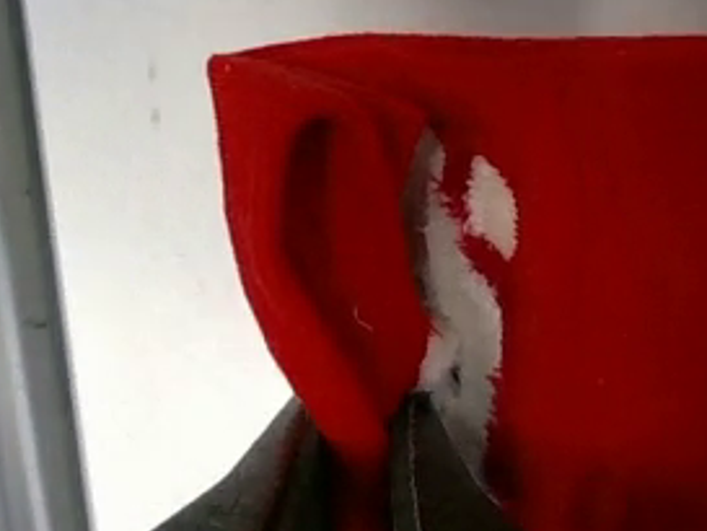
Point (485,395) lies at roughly 5.2 in from the camera.
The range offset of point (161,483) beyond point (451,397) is 2.7 in.
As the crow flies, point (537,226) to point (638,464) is 1.2 in.
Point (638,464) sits 4.7 in from the camera.
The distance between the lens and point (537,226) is 4.7 in.
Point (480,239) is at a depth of 5.0 in.
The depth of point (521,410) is 5.0 in.
